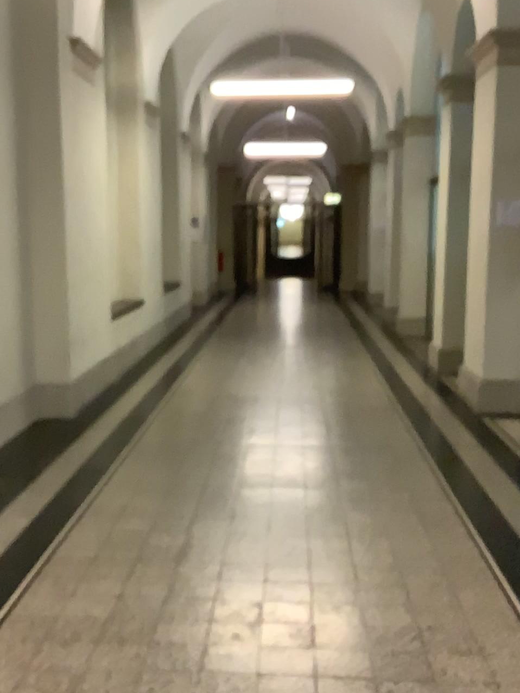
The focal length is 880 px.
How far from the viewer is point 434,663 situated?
10.2ft

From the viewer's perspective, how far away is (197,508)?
4.72 metres

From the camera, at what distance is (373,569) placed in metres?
3.95

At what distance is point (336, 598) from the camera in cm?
365

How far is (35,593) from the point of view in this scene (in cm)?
363

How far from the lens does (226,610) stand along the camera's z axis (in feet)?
11.5

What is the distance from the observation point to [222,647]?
10.5 ft
